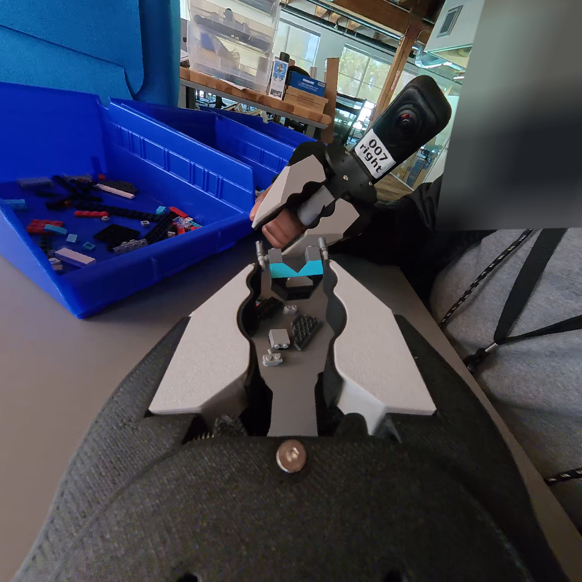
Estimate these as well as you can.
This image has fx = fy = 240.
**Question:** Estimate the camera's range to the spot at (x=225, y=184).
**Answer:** 301 millimeters

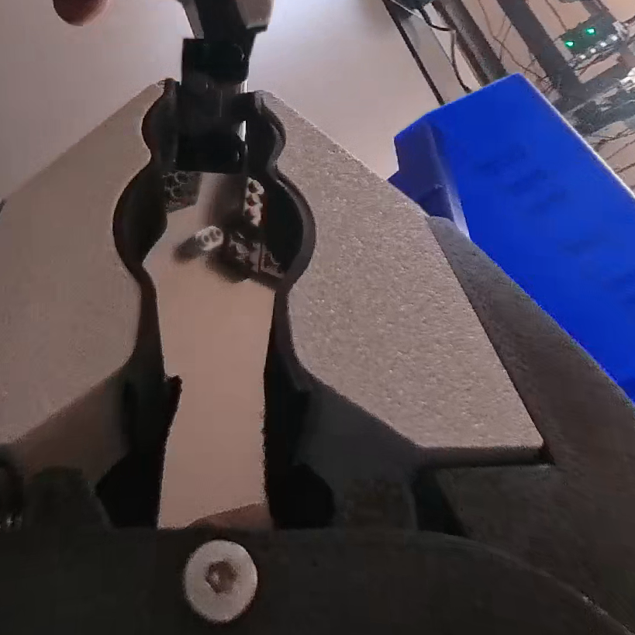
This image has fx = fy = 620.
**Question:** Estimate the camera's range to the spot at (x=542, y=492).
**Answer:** 72 millimeters

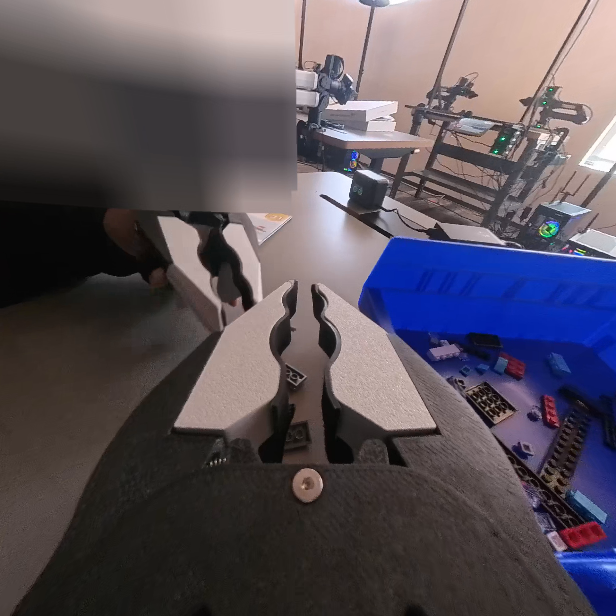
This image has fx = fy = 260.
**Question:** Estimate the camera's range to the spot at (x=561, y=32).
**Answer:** 2262 millimeters

